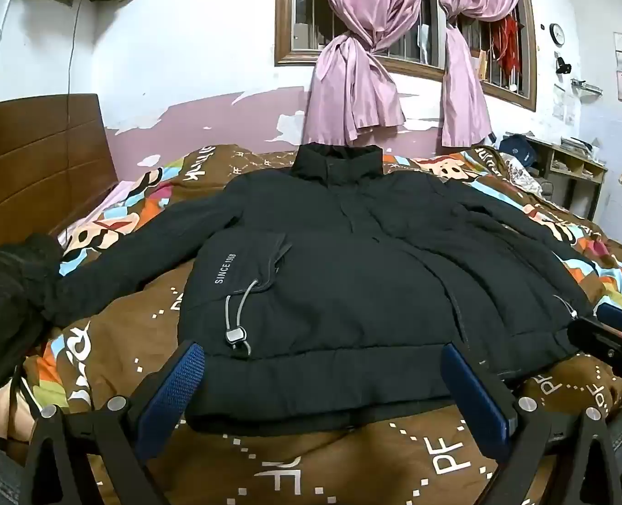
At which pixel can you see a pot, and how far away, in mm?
I'd need a view that shows the pot, and this one doesn't.
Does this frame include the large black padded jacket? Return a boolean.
True
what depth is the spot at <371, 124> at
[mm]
1173 mm.
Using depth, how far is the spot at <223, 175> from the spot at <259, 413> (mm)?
821 mm.
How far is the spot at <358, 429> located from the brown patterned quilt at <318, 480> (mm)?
48 mm.
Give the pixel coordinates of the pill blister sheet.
I can't find the pill blister sheet in this picture.
